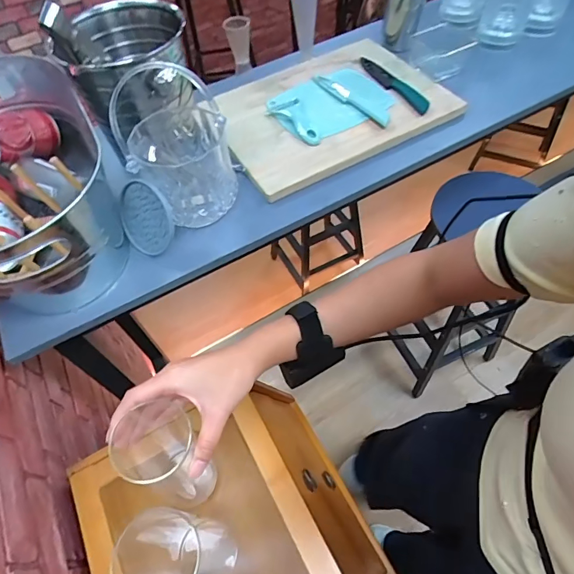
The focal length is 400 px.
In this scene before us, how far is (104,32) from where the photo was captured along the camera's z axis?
56.1 centimetres

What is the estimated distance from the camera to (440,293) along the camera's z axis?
0.385 metres

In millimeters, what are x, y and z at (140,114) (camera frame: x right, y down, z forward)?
(-202, -238, 559)

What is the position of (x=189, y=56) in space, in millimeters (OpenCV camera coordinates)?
(-511, -1214, 2129)

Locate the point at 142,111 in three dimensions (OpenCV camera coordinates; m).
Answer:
(-0.200, -0.242, 0.558)

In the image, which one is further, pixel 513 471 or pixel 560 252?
pixel 513 471

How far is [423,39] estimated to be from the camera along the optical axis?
0.714 m

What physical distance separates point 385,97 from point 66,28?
46.4 centimetres

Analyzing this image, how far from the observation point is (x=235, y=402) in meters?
0.353

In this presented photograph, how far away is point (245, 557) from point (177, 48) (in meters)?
0.639

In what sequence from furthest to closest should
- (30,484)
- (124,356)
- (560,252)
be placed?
(124,356)
(30,484)
(560,252)

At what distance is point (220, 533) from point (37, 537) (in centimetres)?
18.5

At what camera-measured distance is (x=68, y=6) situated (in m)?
1.846

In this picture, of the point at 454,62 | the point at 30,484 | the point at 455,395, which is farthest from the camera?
the point at 455,395

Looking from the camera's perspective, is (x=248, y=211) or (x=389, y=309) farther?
(x=248, y=211)

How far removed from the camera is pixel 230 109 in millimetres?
688

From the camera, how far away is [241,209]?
0.583 meters

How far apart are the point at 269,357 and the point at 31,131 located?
0.505 meters

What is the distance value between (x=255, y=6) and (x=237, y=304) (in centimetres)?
175.4

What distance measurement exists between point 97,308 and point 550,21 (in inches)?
36.70

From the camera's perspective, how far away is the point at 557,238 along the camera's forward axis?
0.275 meters

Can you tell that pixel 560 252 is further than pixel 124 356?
No

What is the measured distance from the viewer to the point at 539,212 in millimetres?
292
